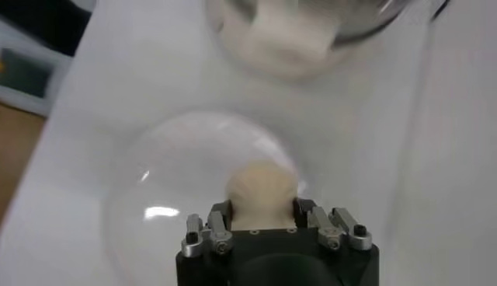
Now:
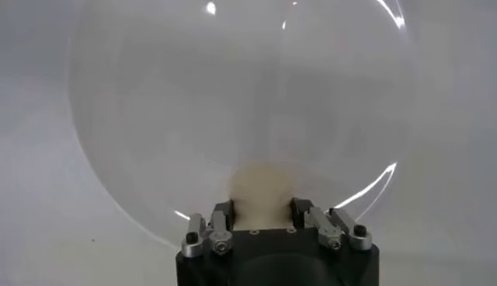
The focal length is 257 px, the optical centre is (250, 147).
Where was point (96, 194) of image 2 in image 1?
[97, 266]
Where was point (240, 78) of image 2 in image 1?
[199, 206]
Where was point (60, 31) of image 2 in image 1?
[99, 166]
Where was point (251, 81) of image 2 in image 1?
[206, 208]
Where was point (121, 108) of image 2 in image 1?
[125, 215]
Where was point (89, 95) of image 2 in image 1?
[107, 206]
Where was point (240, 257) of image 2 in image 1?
on the gripper
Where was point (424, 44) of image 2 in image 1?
[317, 196]
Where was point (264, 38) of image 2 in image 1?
[218, 184]
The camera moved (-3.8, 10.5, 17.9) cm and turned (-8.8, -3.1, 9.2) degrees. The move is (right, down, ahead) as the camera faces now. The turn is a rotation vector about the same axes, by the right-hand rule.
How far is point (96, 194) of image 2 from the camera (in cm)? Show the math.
Same point in image 1: (97, 266)
Lens distortion: small
Corrected for the turn = (97, 266) rotated by (8.8, 3.1, -9.2) degrees = (140, 238)
Parallax in x = 140 - 96 = 44 px
Pixels from centre = 140 - 250 = -110 px
Depth = (focal length * move right - pixels from centre * move ahead) / parallax = (257 * (-3.8) - (-110) * 17.9) / 44 = (-976.6 - (-1969)) / 44 = 992.4 / 44 = 22.6 cm
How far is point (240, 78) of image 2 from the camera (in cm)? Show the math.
Same point in image 1: (199, 206)
Lens distortion: small
Corrected for the turn = (199, 206) rotated by (8.8, 3.1, -9.2) degrees = (221, 171)
Parallax in y = 171 - 78 = 93 px
Pixels from centre = 171 - 147 = 24 px
Depth = (focal length * move down - pixels from centre * move ahead) / parallax = (257 * 10.5 - 24 * 17.9) / 93 = (2698.5 - 429.6) / 93 = 2268.9 / 93 = 24.4 cm
